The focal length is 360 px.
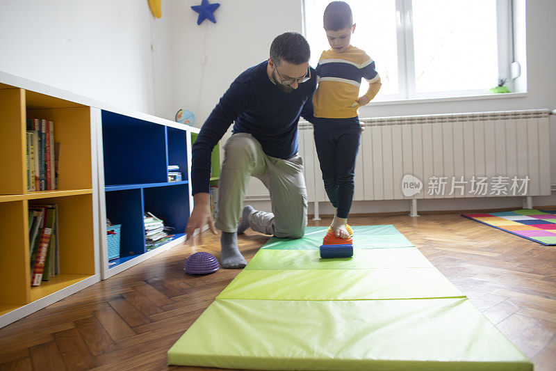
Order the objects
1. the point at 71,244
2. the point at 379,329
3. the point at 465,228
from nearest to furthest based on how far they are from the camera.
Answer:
the point at 379,329 < the point at 71,244 < the point at 465,228

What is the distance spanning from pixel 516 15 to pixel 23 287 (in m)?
3.87

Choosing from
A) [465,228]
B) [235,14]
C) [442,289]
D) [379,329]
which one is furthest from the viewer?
[235,14]

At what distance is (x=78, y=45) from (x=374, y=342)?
6.65 feet

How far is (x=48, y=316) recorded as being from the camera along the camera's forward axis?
1062 millimetres

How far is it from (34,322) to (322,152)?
4.27 feet

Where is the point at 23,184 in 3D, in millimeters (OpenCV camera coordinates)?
(-755, -4, 1060)

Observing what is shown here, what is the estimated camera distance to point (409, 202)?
121 inches

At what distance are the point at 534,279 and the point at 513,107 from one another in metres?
2.29

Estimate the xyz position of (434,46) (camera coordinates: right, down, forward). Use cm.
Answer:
(140, -125, 322)

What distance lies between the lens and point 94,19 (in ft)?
6.77

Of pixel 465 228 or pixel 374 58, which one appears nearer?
pixel 465 228

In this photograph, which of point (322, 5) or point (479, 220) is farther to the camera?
point (322, 5)

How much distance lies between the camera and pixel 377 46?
10.7 feet

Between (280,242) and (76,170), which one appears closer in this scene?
(76,170)

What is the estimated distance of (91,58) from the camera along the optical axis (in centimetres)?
202

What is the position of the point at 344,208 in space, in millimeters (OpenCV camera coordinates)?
(317, 110, 1710)

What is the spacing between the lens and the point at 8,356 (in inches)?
32.2

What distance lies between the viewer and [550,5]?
9.59ft

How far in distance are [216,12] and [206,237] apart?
204cm

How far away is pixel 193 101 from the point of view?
3158mm

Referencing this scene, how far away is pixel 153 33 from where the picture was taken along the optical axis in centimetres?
284

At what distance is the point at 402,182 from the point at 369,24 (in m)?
1.48
